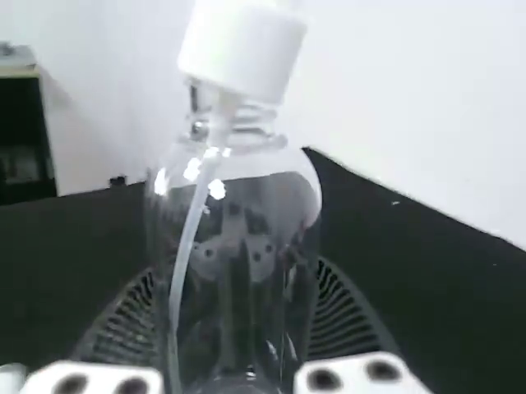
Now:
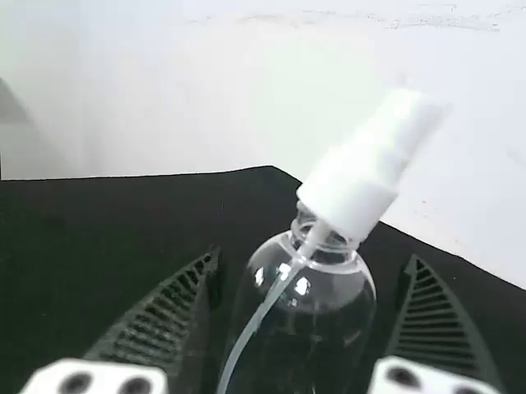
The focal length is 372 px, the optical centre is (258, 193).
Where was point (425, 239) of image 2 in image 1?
[464, 219]
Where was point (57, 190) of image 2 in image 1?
[114, 200]
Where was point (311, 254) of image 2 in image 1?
moved
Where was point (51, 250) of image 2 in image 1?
[119, 264]
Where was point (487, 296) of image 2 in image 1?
[524, 281]
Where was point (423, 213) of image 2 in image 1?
[462, 192]
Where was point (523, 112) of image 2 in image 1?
out of view
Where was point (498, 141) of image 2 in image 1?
out of view
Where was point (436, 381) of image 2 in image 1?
on the gripper
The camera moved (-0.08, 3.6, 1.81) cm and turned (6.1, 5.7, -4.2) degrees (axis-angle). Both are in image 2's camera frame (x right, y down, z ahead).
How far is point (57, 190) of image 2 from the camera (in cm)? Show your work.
Same point in image 1: (114, 200)
Lens distortion: small
Corrected for the turn = (114, 200) rotated by (-6.1, -5.7, 4.2) degrees = (67, 229)
Disparity in y = 229 - 190 = 39 px
Pixels from centre = 229 - 193 = 36 px
Depth = (focal length · move down - pixels from centre · move ahead) / disparity = (372 · 3.6 - 36 · 1.81) / 39 = (1339.2 - 65.16) / 39 = 1274.04 / 39 = 32.7 cm
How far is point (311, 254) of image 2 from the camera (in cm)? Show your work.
Same point in image 1: it moved, so can't triangulate
Depth by eye ≈ 11.3 cm
